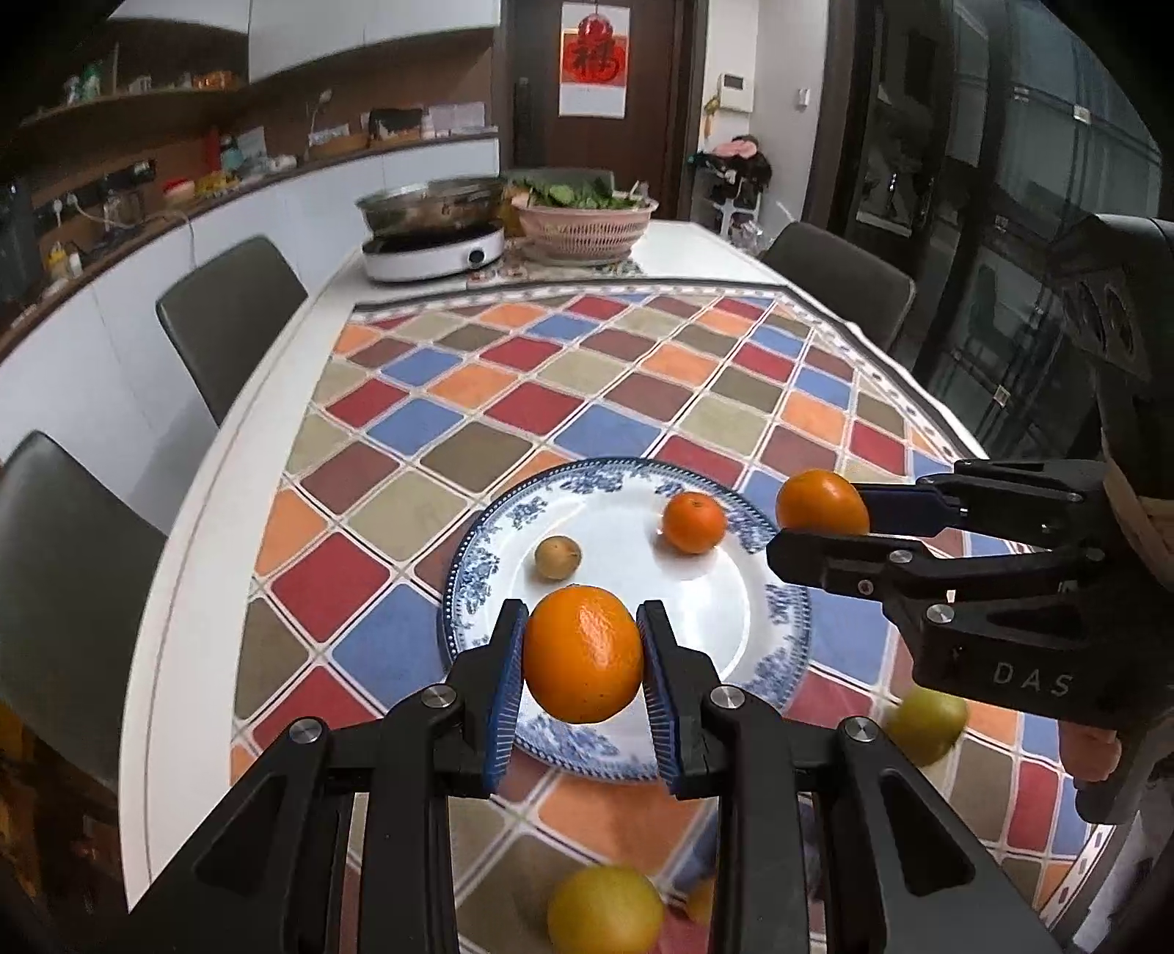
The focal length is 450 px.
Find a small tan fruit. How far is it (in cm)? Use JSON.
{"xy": [556, 558], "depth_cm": 26.0}
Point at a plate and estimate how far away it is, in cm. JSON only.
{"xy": [731, 610], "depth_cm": 25.8}
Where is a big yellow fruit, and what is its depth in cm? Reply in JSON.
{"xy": [580, 647], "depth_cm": 9.7}
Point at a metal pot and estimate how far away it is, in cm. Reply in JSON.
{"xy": [446, 203], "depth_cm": 53.9}
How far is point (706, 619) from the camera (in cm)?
25.4
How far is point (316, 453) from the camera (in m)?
0.352
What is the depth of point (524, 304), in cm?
56.2
